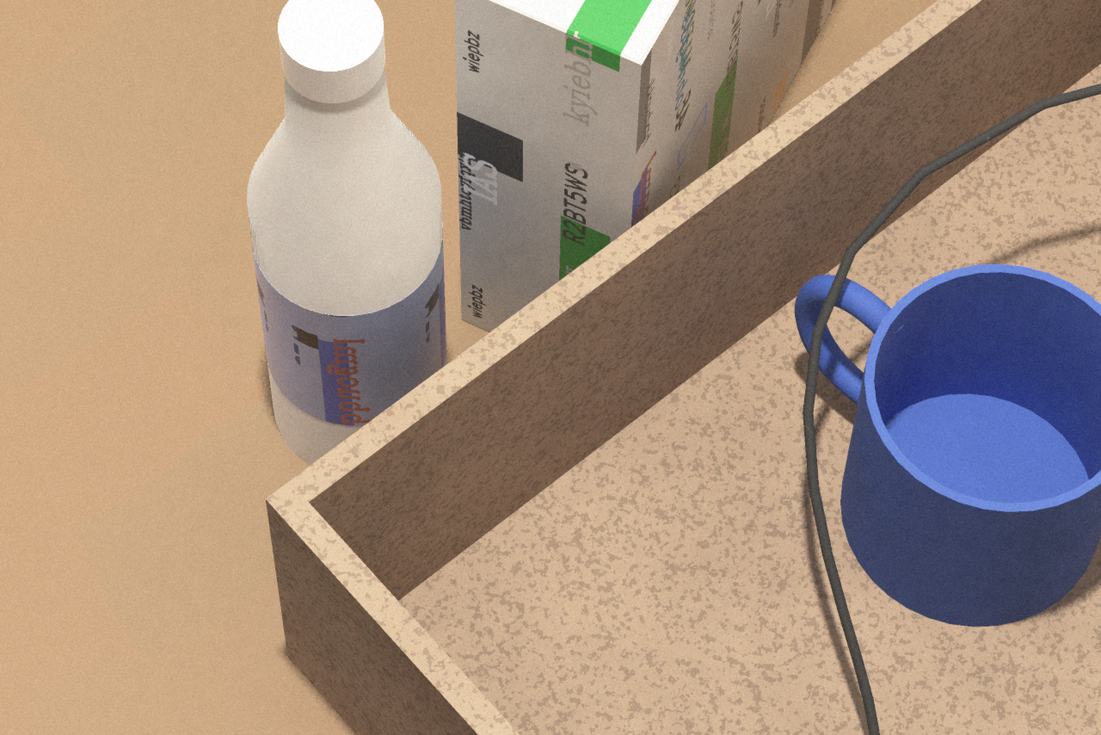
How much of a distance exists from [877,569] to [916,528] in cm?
4.8

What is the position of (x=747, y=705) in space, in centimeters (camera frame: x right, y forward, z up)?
(6.5, 113.1, -11.1)

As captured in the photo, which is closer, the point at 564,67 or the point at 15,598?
the point at 564,67

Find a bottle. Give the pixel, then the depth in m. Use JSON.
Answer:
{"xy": [343, 234], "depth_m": 1.038}

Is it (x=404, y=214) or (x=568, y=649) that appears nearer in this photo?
(x=404, y=214)

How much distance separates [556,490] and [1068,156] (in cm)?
22.6

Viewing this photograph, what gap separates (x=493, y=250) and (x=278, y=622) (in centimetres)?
14.3

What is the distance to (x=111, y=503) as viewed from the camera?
3.826 ft

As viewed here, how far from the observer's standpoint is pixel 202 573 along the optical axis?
45.45 inches

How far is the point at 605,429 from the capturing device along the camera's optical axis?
45.93 inches

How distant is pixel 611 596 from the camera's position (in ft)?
3.770

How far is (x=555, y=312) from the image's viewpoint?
1.066 metres

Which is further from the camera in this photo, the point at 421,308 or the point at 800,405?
the point at 800,405

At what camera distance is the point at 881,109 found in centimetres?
113.0

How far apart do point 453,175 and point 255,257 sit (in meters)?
0.163

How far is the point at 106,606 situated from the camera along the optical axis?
3.768 feet

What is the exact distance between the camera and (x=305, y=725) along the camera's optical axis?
1.129 m

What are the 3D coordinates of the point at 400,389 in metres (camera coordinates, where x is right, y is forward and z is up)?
(-0.049, 1.123, -0.007)
